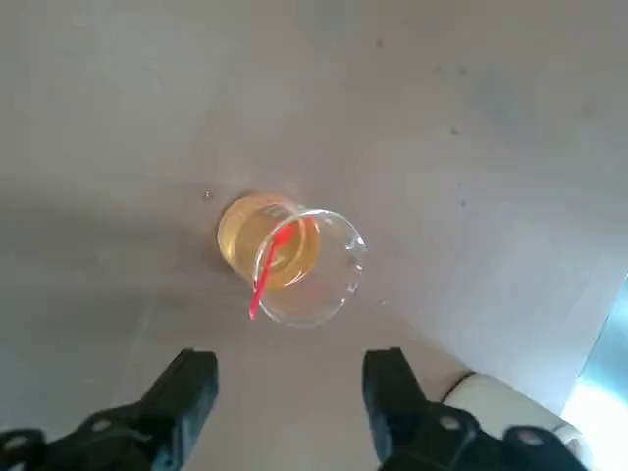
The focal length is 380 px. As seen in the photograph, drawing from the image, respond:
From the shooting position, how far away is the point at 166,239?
0.284 m

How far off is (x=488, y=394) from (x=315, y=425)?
0.229m

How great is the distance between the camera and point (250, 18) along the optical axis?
0.890ft

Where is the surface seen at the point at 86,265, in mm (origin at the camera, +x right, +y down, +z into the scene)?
(-161, 18, 263)

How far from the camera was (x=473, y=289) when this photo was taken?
1.554 ft

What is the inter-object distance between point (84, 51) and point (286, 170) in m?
0.155

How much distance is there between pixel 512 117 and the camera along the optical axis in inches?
16.76

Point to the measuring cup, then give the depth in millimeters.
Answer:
[293, 260], 298 millimeters

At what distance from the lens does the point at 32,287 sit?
9.90 inches

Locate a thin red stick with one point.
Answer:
[262,285]

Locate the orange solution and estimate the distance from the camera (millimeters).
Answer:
[256, 242], 232 millimeters

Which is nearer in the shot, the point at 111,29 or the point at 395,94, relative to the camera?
the point at 111,29

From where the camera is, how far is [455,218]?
42.5cm

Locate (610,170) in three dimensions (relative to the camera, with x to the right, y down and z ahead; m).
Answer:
(0.434, -0.103, 0.556)

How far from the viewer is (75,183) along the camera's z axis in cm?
24.8

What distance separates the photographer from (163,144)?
0.266m

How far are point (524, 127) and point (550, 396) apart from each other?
49.2cm

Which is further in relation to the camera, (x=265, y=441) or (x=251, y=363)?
(x=265, y=441)

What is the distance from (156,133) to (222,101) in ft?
0.172

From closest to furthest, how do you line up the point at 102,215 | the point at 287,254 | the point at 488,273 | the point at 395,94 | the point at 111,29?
the point at 111,29
the point at 102,215
the point at 287,254
the point at 395,94
the point at 488,273
